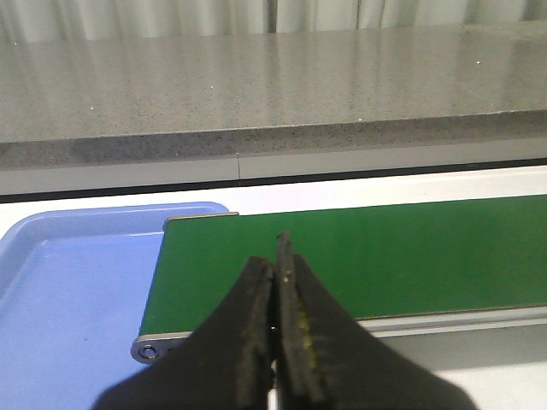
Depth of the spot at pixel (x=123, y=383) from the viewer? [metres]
roughly 0.063 m
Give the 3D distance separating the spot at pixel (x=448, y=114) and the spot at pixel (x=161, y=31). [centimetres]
roughly 79.8 cm
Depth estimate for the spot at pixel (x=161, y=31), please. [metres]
roughly 1.100 m
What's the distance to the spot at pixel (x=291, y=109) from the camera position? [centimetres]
roughly 63.8 cm
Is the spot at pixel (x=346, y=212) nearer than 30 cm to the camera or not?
nope
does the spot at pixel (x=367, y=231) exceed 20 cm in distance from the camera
yep
